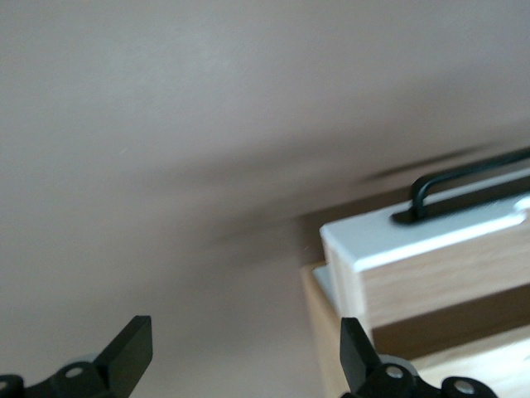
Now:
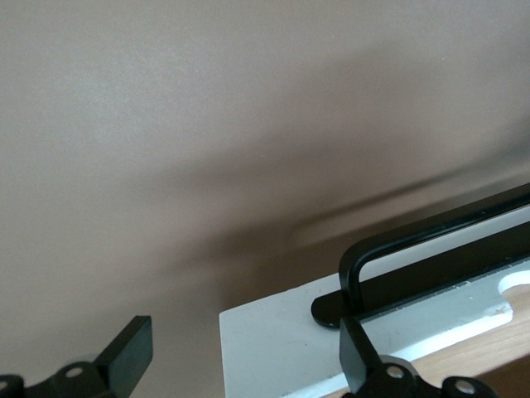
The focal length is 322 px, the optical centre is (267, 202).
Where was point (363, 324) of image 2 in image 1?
[434, 226]
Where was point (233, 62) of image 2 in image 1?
[335, 47]
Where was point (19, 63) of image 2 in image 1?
[187, 40]
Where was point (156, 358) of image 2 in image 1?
[249, 273]
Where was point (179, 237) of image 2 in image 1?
[279, 179]
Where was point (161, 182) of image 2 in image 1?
[271, 135]
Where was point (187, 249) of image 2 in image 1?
[283, 189]
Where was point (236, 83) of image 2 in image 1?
[335, 63]
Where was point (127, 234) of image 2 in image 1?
[242, 173]
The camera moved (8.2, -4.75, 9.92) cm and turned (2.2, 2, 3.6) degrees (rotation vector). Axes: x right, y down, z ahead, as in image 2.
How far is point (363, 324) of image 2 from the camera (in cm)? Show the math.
In image 1: (434, 226)
Lens distortion: small
Corrected for the turn = (434, 226) rotated by (-2.2, -2, -3.6) degrees = (422, 228)
Disparity in y = 228 - 324 = -96 px
Pixels from centre = 228 - 202 = 26 px
Depth = (focal length * move down - pixels from centre * move ahead) / disparity = (322 * (-4.75) - 26 * 9.92) / (-96) = (-1529.5 - 257.92) / (-96) = -1787.42 / (-96) = 18.6 cm
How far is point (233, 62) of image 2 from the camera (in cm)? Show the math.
In image 1: (335, 47)
Lens distortion: small
Corrected for the turn = (335, 47) rotated by (-2.2, -2, -3.6) degrees = (313, 59)
Disparity in x = 313 - 233 = 80 px
Pixels from centre = 313 - 267 = 46 px
Depth = (focal length * move right - pixels from centre * move ahead) / disparity = (322 * 8.2 - 46 * 9.92) / 80 = (2640.4 - 456.32) / 80 = 2184.08 / 80 = 27.3 cm
